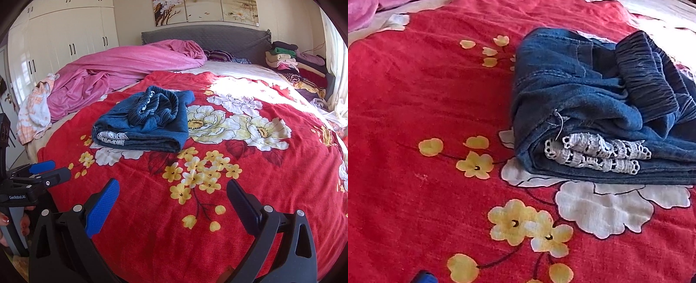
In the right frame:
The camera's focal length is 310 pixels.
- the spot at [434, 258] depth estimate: 148mm.
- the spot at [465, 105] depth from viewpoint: 257mm.
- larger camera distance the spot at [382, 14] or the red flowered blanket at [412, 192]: The spot at [382, 14].
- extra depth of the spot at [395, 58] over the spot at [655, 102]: 86mm.
